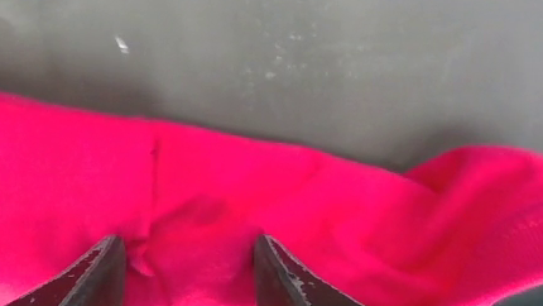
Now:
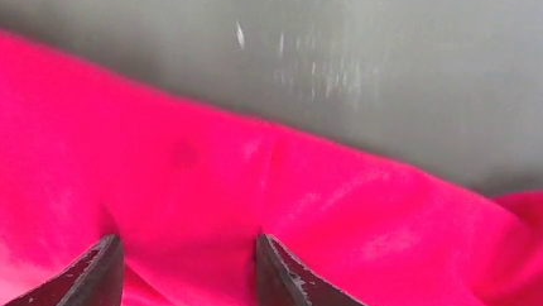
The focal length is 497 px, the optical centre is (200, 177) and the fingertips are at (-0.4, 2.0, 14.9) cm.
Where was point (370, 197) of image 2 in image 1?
[269, 182]
